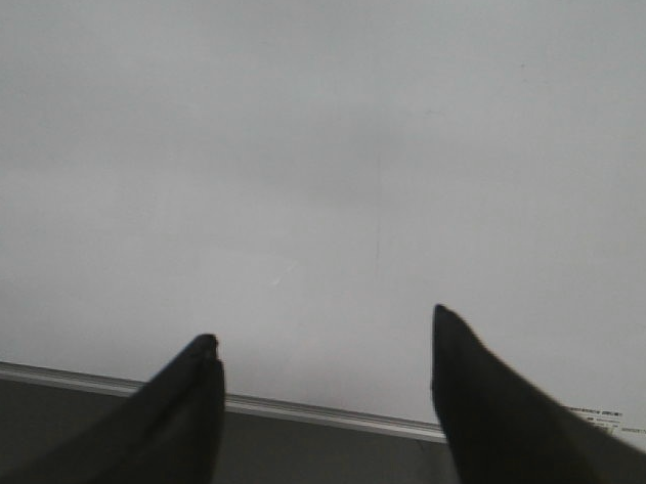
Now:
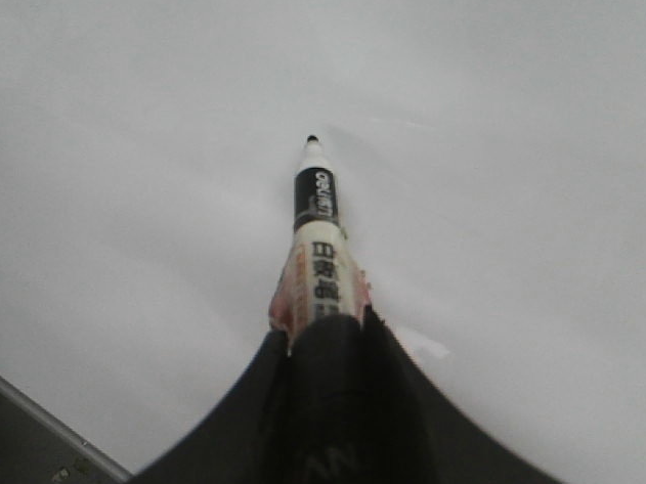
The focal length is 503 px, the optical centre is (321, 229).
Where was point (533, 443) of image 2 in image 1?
[236, 131]
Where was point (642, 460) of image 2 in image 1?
[295, 107]
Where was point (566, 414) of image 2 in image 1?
[242, 96]
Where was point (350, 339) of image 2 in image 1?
on the gripper
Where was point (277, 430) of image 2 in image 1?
on the gripper
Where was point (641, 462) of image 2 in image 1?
[295, 108]
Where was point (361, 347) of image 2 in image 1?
on the gripper
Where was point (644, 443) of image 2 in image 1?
[290, 93]
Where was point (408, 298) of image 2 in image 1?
[117, 57]
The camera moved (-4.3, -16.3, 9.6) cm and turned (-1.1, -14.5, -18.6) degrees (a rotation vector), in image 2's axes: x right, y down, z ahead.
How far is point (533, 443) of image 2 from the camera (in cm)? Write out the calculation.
In image 1: (236, 131)
Lens distortion: small
Corrected for the turn = (236, 131) rotated by (1.1, 14.5, 18.6) degrees = (399, 120)
Parallax in y = 120 - 443 = -323 px
Pixels from centre = 120 - 229 = -109 px
Depth = (focal length × move down - pixels from centre × move ahead) / parallax = (503 × (-16.3) - (-109) × 9.6) / (-323) = (-8198.9 - (-1046.4)) / (-323) = -7152.5 / (-323) = 22.1 cm
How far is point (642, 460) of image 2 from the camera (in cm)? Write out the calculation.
In image 1: (295, 107)
Lens distortion: small
Corrected for the turn = (295, 107) rotated by (1.1, 14.5, 18.6) degrees = (465, 112)
Parallax in y = 112 - 460 = -348 px
Pixels from centre = 112 - 229 = -117 px
Depth = (focal length × move down - pixels from centre × move ahead) / parallax = (503 × (-16.3) - (-117) × 9.6) / (-348) = (-8198.9 - (-1123.2)) / (-348) = -7075.7 / (-348) = 20.3 cm
